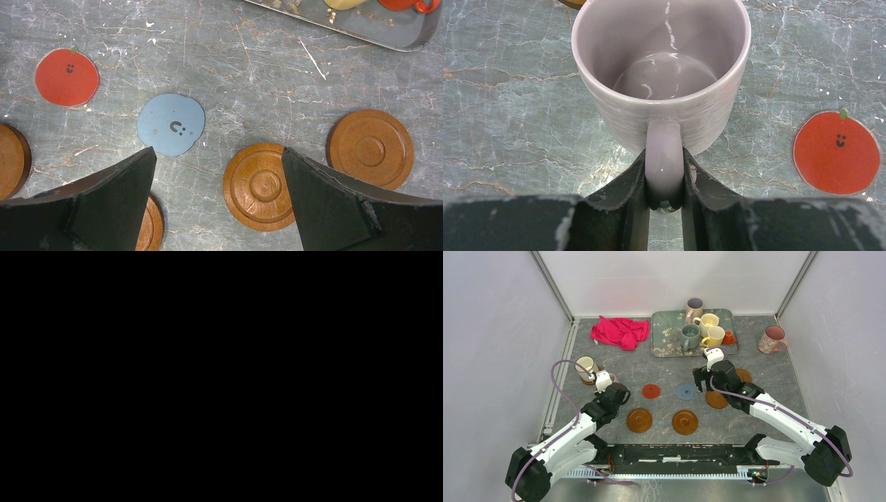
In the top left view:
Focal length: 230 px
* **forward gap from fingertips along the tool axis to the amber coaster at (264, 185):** 4 centimetres
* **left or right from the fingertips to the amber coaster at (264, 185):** Right
